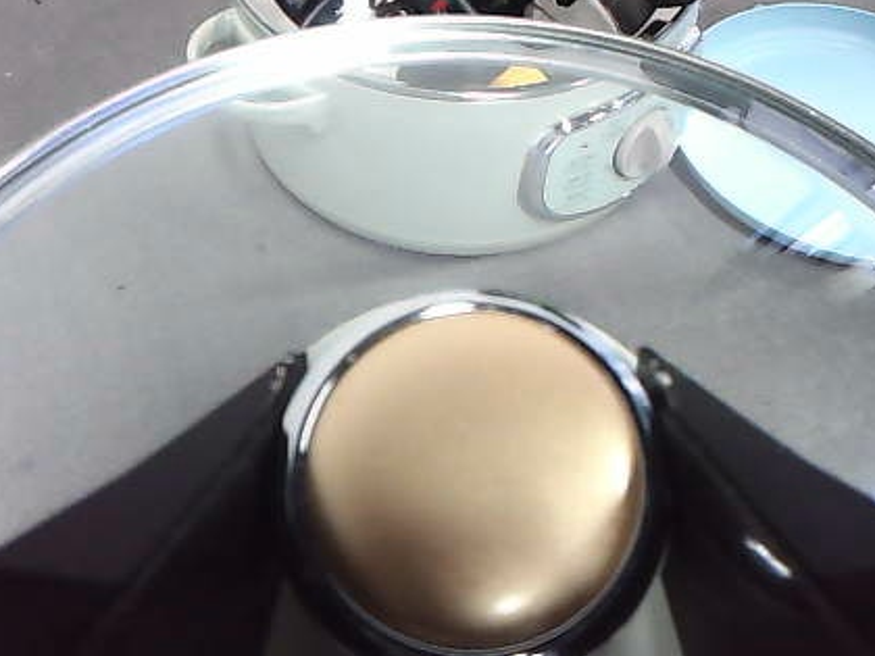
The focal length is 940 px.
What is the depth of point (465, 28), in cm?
19.4
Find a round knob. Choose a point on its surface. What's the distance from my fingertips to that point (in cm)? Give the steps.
Where the fingertips would meet: pixel (469, 381), depth ≈ 13.3 cm
Round knob: pixel (646, 146), depth ≈ 43.6 cm
Ahead = object depth - fingertip depth = 43.6 - 13.3 = 30.3 cm
Right of the fingertips ≈ 8.2 cm
Down from the fingertips ≈ -4.7 cm
Distance = √(ahead² + right² + down²) = √(30.3² + 8.2² + (-4.7)²) = 31.7 cm
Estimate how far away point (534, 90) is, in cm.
39.3
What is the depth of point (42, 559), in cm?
7.8
